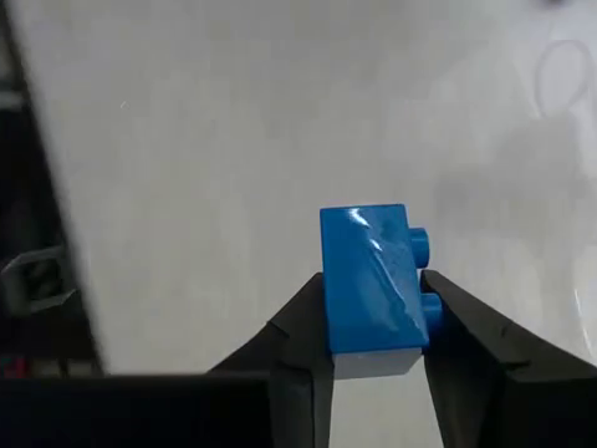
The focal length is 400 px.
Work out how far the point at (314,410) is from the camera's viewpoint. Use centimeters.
7.1 centimeters

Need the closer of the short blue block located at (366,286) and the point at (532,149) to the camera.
The short blue block located at (366,286)

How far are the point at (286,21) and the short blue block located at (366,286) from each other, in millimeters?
219 millimeters

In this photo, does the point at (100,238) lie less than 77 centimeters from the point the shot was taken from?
Yep

